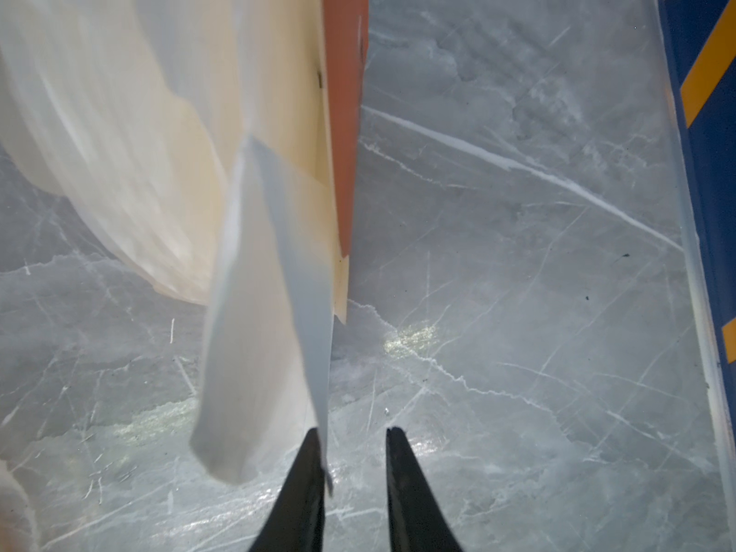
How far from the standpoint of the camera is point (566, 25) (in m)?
0.161

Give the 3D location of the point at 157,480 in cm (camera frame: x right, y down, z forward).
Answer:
(-10.8, 9.8, 15.9)

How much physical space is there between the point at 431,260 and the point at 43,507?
0.228 m

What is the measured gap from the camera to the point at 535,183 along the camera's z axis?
0.167 meters

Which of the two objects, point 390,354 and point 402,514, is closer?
point 402,514

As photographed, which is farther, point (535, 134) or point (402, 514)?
point (535, 134)

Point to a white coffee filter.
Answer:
(265,311)

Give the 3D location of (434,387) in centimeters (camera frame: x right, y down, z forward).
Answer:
(3.6, 5.6, 17.0)

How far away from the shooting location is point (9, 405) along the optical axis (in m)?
0.148

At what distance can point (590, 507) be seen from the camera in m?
0.187

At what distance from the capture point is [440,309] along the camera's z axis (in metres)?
0.167

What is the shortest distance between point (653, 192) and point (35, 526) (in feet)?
1.193

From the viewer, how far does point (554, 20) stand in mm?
160

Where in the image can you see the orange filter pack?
(121, 120)

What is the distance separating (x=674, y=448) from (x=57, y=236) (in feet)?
1.150

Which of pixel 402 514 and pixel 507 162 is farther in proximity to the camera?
pixel 507 162

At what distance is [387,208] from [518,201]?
0.232 feet

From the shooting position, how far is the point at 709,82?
8.02 inches

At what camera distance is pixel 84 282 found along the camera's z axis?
146 millimetres
